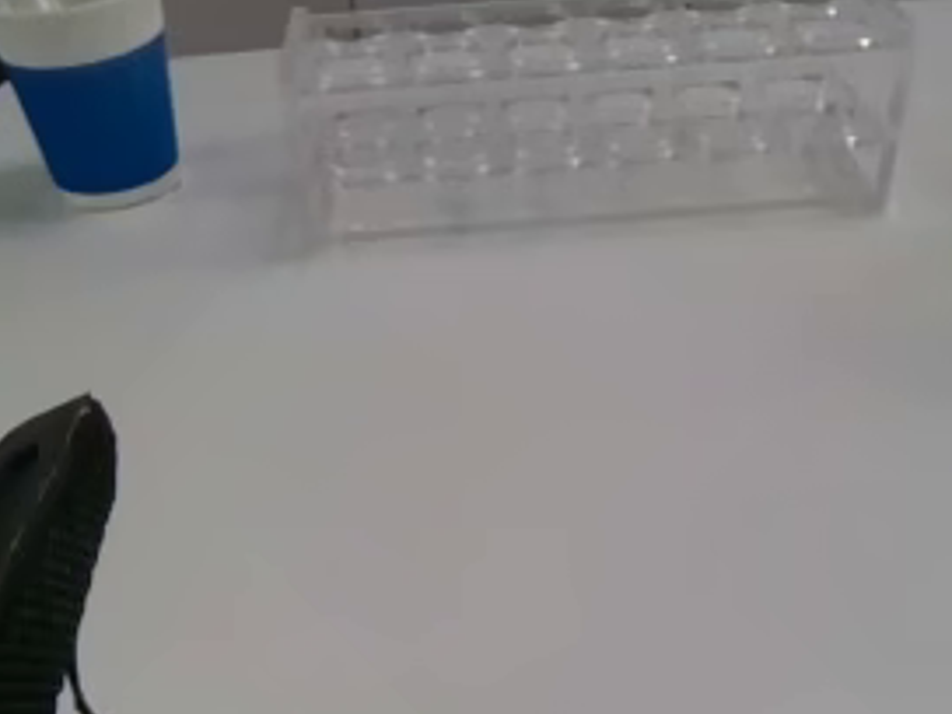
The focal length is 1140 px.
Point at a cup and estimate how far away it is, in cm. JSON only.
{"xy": [82, 50], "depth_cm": 45.9}
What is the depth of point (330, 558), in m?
0.329
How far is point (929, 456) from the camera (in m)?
0.342
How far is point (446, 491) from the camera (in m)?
0.346
